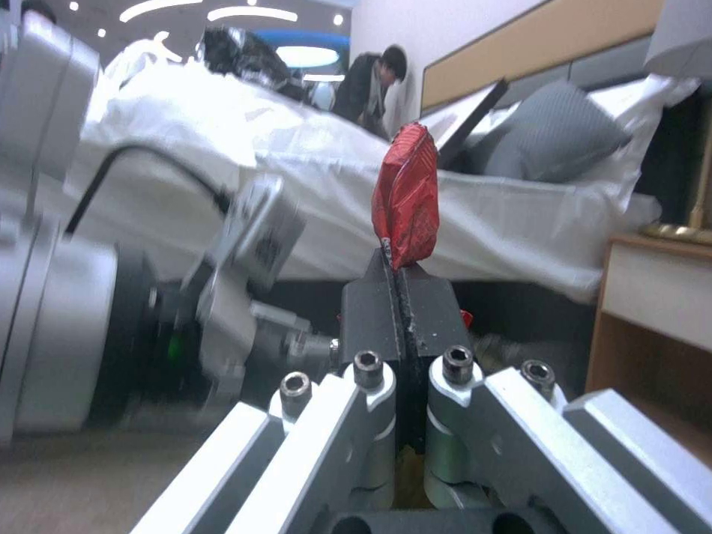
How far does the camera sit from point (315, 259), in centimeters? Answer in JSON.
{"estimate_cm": 71.2}
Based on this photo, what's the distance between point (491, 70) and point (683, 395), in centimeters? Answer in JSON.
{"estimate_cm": 135.3}
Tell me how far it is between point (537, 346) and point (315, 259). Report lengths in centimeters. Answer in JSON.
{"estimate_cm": 65.5}
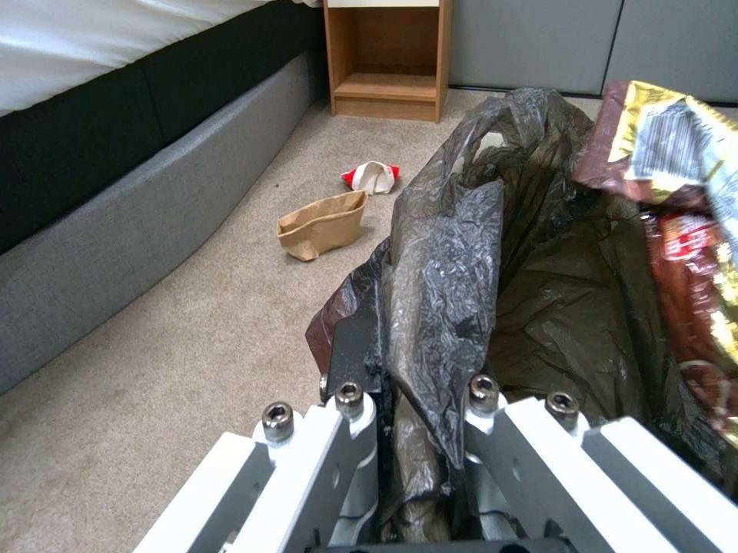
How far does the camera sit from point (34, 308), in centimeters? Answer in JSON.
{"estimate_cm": 55.1}
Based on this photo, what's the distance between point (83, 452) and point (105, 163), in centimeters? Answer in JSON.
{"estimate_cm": 33.3}
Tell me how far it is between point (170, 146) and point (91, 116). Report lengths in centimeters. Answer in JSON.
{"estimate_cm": 14.0}
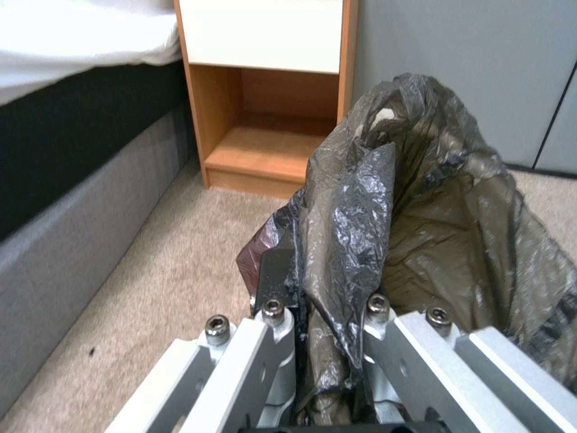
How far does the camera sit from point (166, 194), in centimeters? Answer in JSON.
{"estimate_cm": 84.8}
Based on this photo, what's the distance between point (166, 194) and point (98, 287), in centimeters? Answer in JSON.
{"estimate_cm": 27.7}
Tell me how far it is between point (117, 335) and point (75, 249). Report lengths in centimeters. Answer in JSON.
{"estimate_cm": 14.9}
